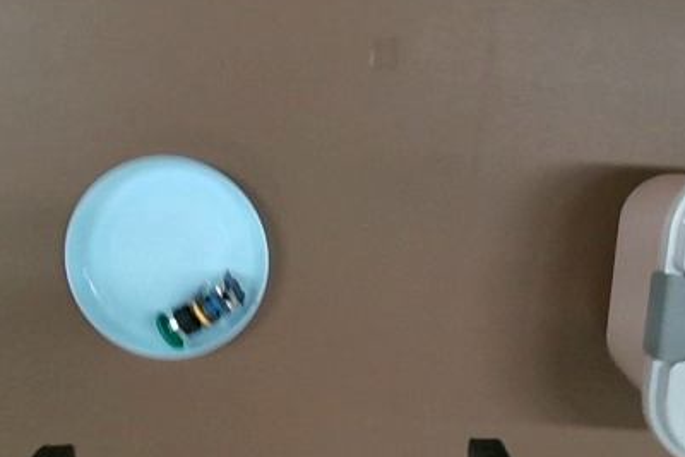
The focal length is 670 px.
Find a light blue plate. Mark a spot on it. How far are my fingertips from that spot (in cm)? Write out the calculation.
Where the fingertips would meet: pixel (277, 454), depth: about 16.4 cm
Light blue plate: pixel (163, 223), depth: about 61.6 cm
Ahead = object depth - fingertip depth = 61.6 - 16.4 = 45.2 cm
Right of the fingertips: about -13.4 cm
Down from the fingertips: about -4.4 cm
Distance = sqrt(ahead^2 + right^2 + down^2) = sqrt(45.2^2 + (-13.4)^2 + (-4.4)^2) = 47.3 cm
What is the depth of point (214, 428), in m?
0.642
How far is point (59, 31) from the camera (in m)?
0.597
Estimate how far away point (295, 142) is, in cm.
61.0
